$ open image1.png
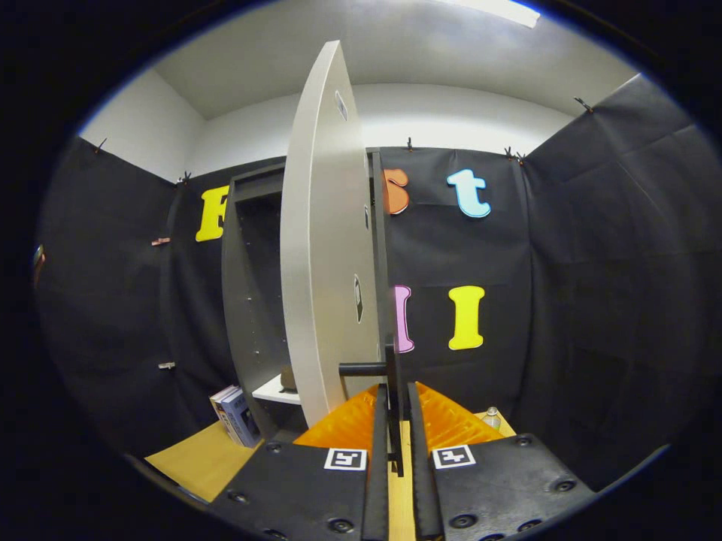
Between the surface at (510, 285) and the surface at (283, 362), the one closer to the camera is the surface at (283, 362).
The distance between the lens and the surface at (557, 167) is 76 cm.
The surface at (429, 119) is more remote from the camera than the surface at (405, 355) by 16 cm.
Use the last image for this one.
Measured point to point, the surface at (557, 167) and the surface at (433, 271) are 84 cm apart.
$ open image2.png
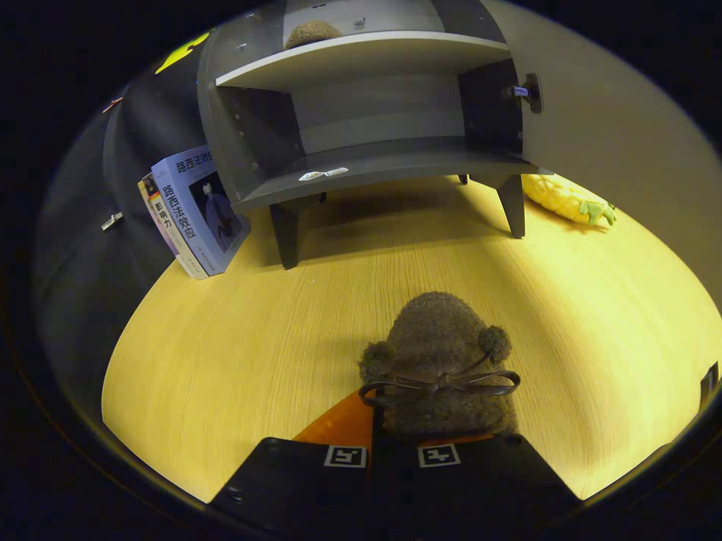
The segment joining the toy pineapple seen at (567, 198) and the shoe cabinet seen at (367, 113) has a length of 40 cm.
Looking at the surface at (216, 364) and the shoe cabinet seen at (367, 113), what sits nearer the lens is the surface at (216, 364).
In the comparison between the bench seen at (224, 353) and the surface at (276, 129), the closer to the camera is the bench seen at (224, 353).
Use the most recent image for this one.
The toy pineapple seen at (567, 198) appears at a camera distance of 27 cm.
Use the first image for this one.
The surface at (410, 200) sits 108 cm from the camera.
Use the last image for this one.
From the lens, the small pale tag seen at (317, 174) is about 26 cm away.
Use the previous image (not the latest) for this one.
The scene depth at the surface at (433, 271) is 105 cm.
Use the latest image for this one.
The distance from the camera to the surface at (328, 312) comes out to 28 cm.
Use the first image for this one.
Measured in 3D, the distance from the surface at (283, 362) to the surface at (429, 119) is 160 cm.
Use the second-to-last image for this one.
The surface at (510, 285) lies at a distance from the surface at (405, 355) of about 62 cm.
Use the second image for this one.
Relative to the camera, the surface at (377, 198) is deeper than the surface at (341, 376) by 26 cm.
